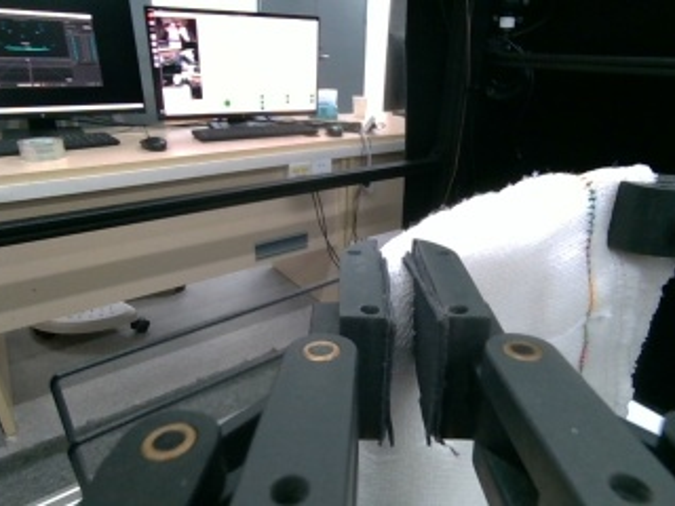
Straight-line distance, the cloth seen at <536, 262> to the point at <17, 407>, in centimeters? 168.3 cm
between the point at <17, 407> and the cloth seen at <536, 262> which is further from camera The point at <17, 407>
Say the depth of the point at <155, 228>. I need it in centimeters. 135.5 cm
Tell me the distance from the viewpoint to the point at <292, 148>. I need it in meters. 1.513 m
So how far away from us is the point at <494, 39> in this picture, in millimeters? 1359 mm
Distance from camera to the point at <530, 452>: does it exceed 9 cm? Nope
